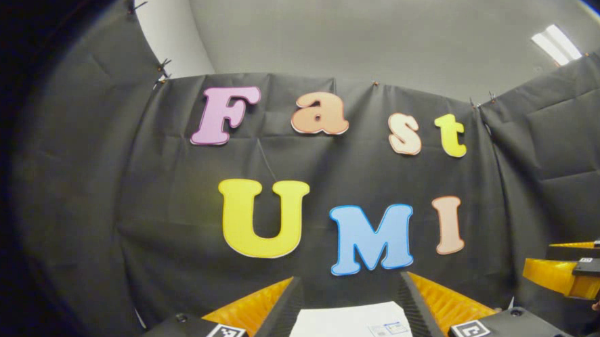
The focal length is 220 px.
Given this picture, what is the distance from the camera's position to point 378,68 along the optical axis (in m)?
2.183

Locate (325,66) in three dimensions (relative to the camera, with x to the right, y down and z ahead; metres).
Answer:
(0.240, -1.396, 2.334)

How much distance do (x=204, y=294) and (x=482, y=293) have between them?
1253 mm

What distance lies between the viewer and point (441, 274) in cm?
68.6

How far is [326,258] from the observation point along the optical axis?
731 millimetres

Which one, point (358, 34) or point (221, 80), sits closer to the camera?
point (221, 80)

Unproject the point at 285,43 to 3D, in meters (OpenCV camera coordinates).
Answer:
(-0.252, -1.592, 2.072)

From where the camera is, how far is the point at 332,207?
2.656 feet

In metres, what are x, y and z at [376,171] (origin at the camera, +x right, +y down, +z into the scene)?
(0.321, 0.013, 0.874)

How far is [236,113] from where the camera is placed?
946 millimetres

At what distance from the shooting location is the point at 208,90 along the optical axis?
98.7 cm

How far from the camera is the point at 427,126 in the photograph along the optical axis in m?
1.007

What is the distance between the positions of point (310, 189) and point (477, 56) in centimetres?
249.4

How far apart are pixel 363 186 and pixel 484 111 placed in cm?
115.2

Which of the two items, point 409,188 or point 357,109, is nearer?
point 409,188

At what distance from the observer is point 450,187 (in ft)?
2.811

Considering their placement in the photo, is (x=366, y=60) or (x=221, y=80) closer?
(x=221, y=80)

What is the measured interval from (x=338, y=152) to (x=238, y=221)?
0.512m

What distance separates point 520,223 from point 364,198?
81.1 cm

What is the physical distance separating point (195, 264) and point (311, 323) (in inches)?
18.72

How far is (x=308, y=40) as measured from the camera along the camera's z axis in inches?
78.89

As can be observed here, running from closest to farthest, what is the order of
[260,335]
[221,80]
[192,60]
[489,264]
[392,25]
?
[260,335] → [489,264] → [221,80] → [392,25] → [192,60]

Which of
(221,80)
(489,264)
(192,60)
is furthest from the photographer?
(192,60)
